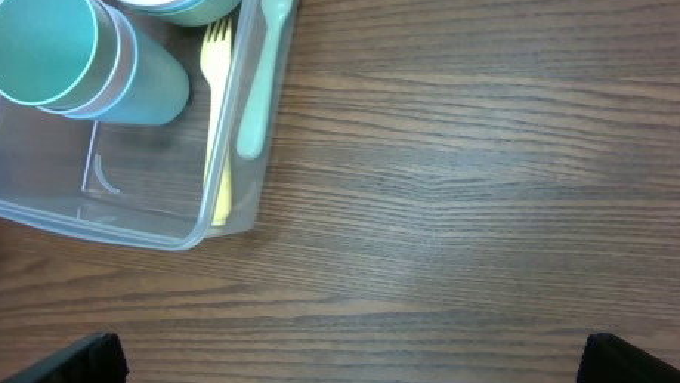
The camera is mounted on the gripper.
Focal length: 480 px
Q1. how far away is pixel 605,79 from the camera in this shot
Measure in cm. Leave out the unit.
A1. 31.6

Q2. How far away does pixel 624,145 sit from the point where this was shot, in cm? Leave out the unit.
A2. 31.0

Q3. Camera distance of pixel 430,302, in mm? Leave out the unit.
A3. 330

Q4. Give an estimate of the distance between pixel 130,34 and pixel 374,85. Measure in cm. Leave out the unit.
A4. 16.6

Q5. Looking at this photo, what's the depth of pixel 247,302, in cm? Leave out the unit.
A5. 36.1

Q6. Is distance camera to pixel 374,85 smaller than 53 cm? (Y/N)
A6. Y

